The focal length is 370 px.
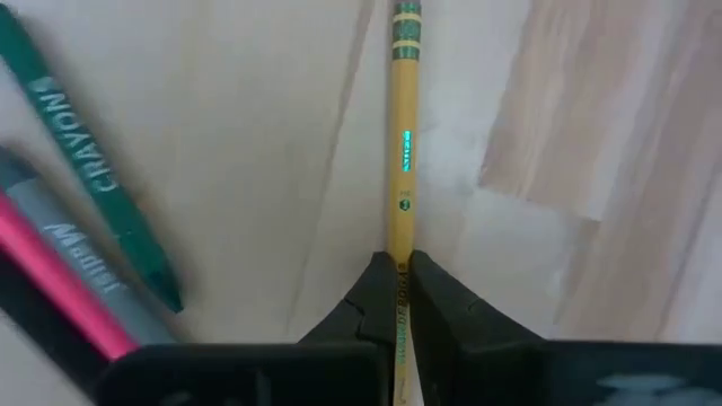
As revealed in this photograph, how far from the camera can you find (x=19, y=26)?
0.088 meters

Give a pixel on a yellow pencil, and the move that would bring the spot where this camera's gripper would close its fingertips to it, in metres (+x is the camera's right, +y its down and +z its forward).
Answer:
[403, 159], offset (0.001, -0.031, -0.011)

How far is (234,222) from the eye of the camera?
3.99 inches

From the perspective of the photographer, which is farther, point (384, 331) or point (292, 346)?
point (384, 331)

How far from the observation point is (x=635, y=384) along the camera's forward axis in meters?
0.036

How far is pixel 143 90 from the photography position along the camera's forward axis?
9.4 cm

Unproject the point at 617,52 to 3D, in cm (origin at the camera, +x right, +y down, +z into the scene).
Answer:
(7.6, -4.5, 10.7)

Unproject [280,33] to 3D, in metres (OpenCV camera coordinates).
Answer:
(-0.021, -0.045, 0.096)

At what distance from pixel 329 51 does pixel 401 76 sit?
0.020m

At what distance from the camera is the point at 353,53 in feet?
0.324

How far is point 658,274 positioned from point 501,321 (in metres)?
0.089

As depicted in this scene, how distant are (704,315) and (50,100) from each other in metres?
0.205

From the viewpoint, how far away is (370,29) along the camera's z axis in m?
0.098

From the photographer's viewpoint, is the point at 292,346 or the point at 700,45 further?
the point at 700,45

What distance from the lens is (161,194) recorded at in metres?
0.098

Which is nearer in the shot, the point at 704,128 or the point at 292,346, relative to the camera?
the point at 292,346

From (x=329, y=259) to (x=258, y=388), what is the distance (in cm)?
7.0

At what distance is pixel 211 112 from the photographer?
9.7cm
